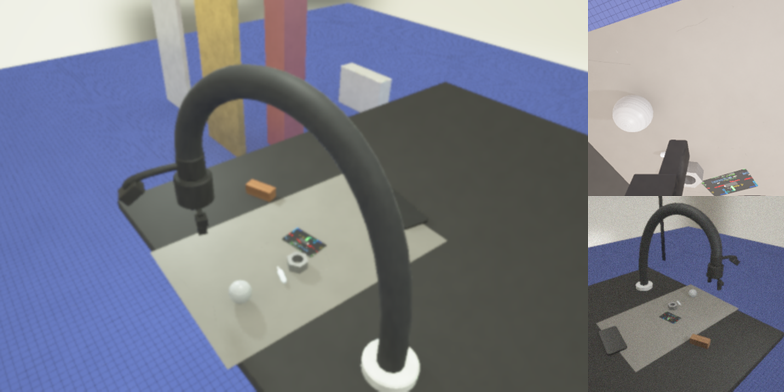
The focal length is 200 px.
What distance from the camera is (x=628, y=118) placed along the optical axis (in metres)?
0.223

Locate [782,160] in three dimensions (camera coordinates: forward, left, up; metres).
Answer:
(0.276, -0.145, -0.095)

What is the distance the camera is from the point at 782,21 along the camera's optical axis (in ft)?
0.574

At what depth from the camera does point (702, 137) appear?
0.277 m

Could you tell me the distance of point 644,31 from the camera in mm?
209

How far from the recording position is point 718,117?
0.828 feet

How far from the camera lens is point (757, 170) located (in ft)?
0.975

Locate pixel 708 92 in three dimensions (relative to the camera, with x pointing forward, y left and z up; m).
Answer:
(0.233, -0.028, 0.007)

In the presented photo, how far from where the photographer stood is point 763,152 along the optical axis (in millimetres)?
273

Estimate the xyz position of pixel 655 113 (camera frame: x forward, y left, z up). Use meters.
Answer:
(0.268, 0.038, -0.021)

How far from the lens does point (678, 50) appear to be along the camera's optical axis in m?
0.212

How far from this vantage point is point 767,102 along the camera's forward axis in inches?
8.86
